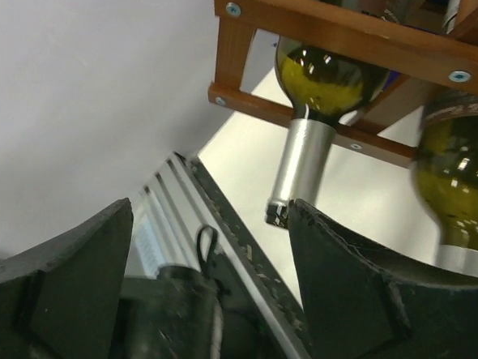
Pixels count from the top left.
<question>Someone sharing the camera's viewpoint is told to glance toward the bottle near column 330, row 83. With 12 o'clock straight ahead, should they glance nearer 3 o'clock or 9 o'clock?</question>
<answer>3 o'clock</answer>
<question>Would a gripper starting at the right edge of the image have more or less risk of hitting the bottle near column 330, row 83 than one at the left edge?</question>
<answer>more</answer>
